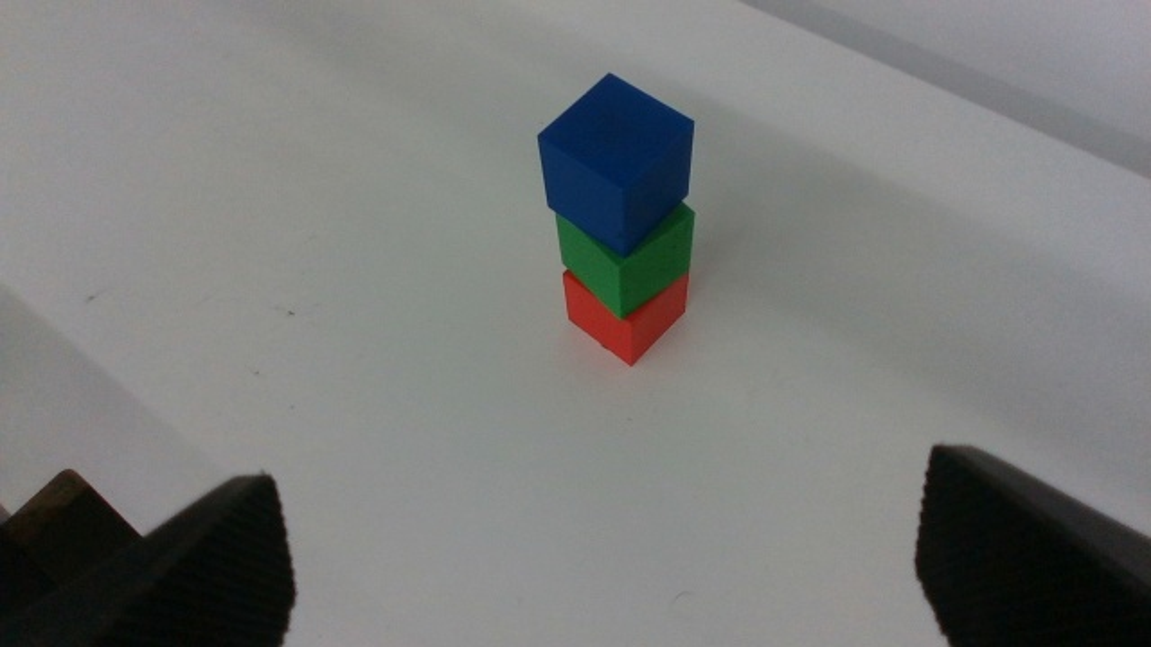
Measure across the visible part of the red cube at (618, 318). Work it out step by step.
Actual span: about 6.1 cm
Edges: (568, 318), (674, 320)
Span in pixels = sqrt((674 - 568)^2 + (320 - 318)^2) = 106 px
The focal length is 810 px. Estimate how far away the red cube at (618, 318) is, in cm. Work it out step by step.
Depth = focal length * actual span / span in pixels = 810 * 6.1 / 106 = 46.6 cm
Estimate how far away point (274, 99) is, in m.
0.583
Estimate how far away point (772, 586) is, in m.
0.402
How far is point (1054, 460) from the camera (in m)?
0.420
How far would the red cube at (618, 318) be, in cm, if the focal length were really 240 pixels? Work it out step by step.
Depth = focal length * actual span / span in pixels = 240 * 6.1 / 106 = 13.8 cm
